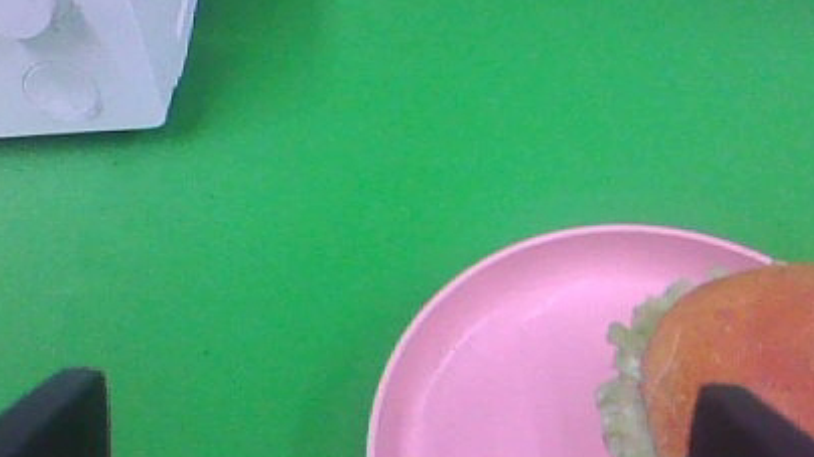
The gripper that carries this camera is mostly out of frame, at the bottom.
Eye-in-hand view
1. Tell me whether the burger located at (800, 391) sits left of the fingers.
No.
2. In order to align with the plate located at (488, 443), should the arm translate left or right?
Easy: right.
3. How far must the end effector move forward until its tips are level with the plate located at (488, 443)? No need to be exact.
About 0.23 m along the axis.
